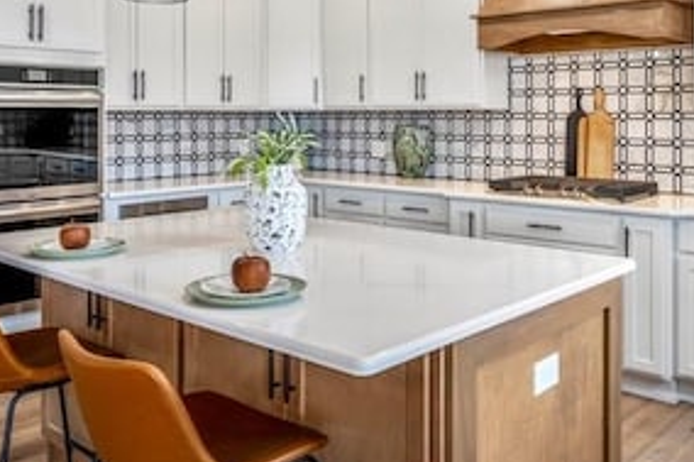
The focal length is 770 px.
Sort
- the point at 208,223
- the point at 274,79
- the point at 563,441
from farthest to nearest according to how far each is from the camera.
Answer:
the point at 274,79, the point at 208,223, the point at 563,441

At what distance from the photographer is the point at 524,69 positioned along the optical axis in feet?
15.3

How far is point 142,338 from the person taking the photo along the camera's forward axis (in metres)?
2.55

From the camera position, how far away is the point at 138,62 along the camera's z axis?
15.4 ft

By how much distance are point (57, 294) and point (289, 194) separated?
1.18 metres

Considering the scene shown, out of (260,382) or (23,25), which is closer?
(260,382)

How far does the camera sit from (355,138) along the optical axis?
5.75 meters

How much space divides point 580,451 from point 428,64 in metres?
3.05

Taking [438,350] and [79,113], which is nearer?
[438,350]

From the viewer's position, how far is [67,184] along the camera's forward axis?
4162 mm

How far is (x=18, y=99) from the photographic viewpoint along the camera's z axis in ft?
12.7

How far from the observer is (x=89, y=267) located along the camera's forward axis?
232cm

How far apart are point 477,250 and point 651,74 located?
2245mm

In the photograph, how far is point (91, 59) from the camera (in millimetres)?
4227

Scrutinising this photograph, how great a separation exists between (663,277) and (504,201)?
87 centimetres

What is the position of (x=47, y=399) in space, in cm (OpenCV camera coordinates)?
(-116, 63, 309)

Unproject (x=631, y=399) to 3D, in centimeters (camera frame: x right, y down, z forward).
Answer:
(137, 79, 385)

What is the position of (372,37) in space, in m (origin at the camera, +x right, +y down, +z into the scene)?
(0.17, -1.31, 5.05)

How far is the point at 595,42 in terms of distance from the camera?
4.22 m

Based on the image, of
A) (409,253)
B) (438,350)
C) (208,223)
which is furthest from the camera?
(208,223)

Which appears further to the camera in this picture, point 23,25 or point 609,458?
point 23,25

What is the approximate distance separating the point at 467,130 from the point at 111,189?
2307 mm

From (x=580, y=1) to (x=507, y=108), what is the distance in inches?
39.7
